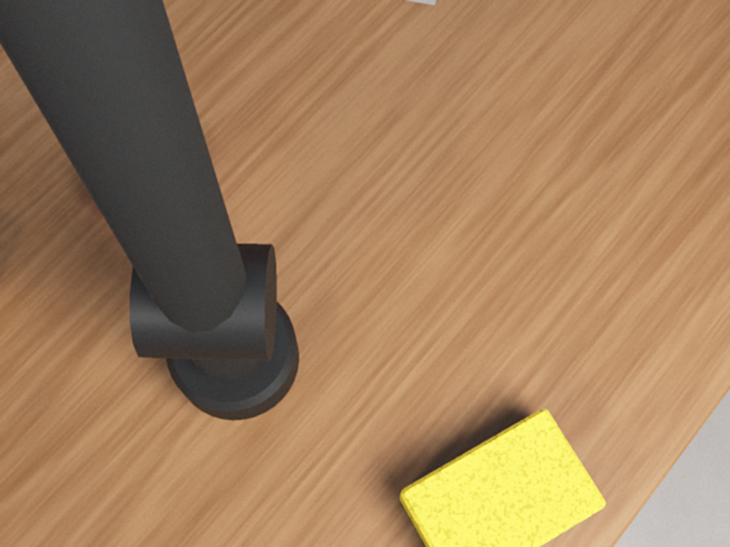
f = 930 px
Looking at the spot at 61,245 and the sponge at 505,490, what sits nearer the lens is the sponge at 505,490.
Comparing how far the spot at 68,52 and the spot at 430,506 are from the camera, the farther is the spot at 430,506.
The distance between the lens and the spot at 459,459 is 0.489 m.
The camera is separated from the spot at 517,541 by 0.475 m.
distance from the spot at 459,459 to the sponge at 505,490 is roughly 0.028 m
From the viewpoint of this photo, the spot at 257,398 is 0.497 m away.
The camera is separated from the spot at 364,516 by 0.509 m.
